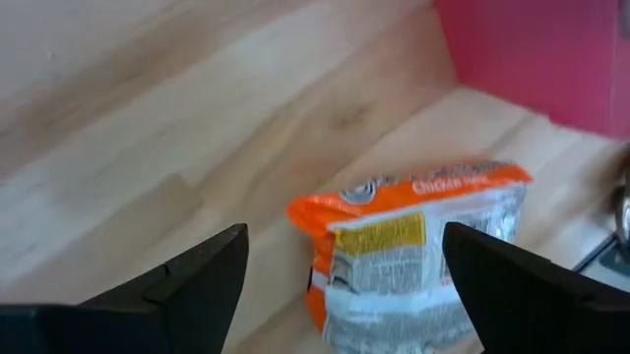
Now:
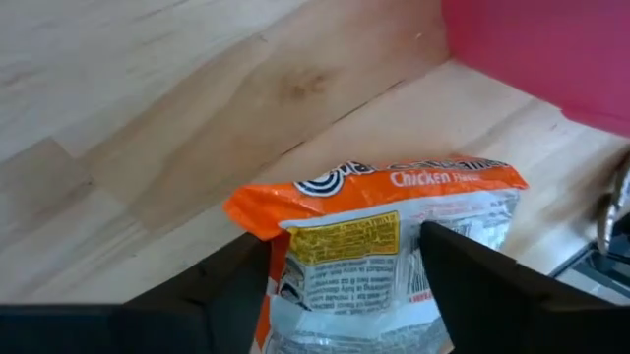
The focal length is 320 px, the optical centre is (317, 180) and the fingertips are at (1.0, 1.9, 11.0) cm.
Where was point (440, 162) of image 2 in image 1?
[453, 170]
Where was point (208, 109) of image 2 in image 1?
[280, 142]
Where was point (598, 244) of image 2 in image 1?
[619, 234]
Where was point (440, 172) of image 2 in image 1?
[453, 178]
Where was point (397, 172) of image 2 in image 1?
[417, 181]
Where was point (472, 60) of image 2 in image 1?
[477, 84]
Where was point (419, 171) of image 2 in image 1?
[435, 179]
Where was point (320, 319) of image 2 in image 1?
[367, 300]
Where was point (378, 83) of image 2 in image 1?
[405, 109]
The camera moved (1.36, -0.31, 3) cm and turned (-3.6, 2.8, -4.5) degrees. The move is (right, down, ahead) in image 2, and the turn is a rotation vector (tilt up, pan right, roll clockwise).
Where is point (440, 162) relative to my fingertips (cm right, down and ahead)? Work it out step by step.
Same point in image 1: (453, 170)
Lens distortion: small
Without the rotation = (453, 170) rotated by (3.6, -2.8, 4.5) degrees = (436, 160)
Shift in x = 436 − 440 = -4 px, too small to triangulate
Depth by eye ≈ 11.4 cm
Right of the camera = (x − centre x) × depth / focal length = (440 − 317) × 11.4 / 320 = 4.4 cm
Down from the camera = (y − centre y) × depth / focal length = (162 − 180) × 11.4 / 320 = -0.6 cm
Offset = (right, down, depth) − fingertips = (4.4, -0.6, 11.4) − (1.0, 1.9, 11.0) = (3.4, -2.5, 0.4) cm
Between the fingers? no
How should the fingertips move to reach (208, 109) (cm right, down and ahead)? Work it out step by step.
Same point in image 1: (280, 142)
Lens distortion: small
Without the rotation = (280, 142) rotated by (3.6, -2.8, 4.5) degrees = (268, 118)
Shift in x = 268 − 208 = 60 px
Pixels from centre = 268 − 317 = -49 px
Depth = (focal length × move right − pixels from centre × move ahead) / shift = (320 × 1.36 − (-49) × 3) / 60 = (435.2 − (-147)) / 60 = 582.2 / 60 = 9.7 cm
Right of the camera = (x − centre x) × depth / focal length = (208 − 317) × 9.7 / 320 = -3.3 cm
Down from the camera = (y − centre y) × depth / focal length = (109 − 180) × 9.7 / 320 = -2.2 cm
Offset = (right, down, depth) − fingertips = (-3.3, -2.2, 9.7) − (1.0, 1.9, 11.0) = (-4.3, -4.1, -1.3) cm
Between the fingers? no
